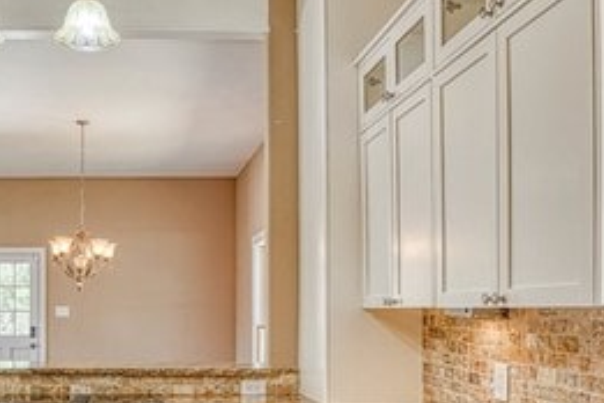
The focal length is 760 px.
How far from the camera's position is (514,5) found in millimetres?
2070

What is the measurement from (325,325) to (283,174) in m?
0.81

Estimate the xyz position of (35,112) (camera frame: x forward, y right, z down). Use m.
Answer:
(5.91, -2.12, -0.73)

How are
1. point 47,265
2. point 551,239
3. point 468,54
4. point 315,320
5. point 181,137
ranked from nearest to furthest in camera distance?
point 551,239, point 468,54, point 315,320, point 181,137, point 47,265

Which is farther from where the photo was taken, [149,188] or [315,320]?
[149,188]

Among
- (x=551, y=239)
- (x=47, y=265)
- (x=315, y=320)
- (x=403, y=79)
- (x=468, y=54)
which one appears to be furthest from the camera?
(x=47, y=265)

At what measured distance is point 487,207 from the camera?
2166 millimetres

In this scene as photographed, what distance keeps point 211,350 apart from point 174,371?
17.8 feet

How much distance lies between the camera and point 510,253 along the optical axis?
2032mm

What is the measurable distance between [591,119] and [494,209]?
1.40ft

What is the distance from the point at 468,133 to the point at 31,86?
3.83 m

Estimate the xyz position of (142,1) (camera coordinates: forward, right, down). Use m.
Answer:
(3.77, -0.79, -0.97)

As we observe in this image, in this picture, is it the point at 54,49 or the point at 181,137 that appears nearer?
the point at 54,49

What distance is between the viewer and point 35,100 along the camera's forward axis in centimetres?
559

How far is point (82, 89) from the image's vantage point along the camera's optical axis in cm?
537

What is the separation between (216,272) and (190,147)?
75.9 inches

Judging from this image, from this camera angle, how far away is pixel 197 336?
28.4 ft

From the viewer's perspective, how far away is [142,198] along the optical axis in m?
8.71

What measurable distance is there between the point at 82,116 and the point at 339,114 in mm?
3419

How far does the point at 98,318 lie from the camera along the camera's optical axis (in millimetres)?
8441

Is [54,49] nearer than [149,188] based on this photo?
Yes

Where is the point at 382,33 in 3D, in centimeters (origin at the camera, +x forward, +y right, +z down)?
(300, 27, -60)

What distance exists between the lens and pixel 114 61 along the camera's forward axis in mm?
4872
